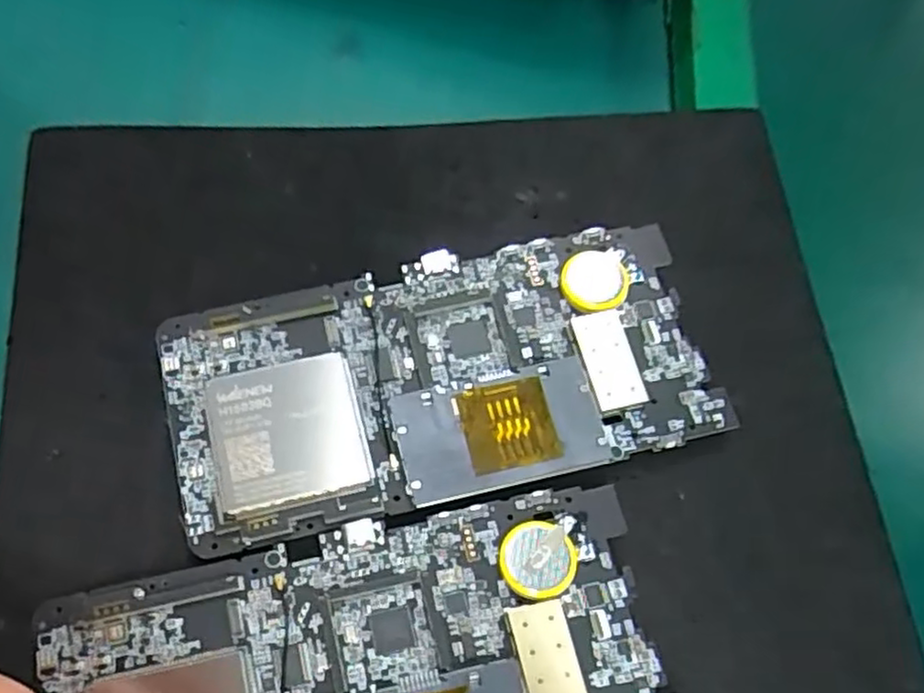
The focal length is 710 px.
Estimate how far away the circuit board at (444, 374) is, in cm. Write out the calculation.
Opposite edges: (169, 442), (678, 316)
Real span ≈ 15.1 cm
Apparent span = √((678 - 169)² + (442 - 316)²) = 524 px
Distance from the camera = focal length · real span / apparent span = 710 · 15.1 / 524 = 20.5 cm
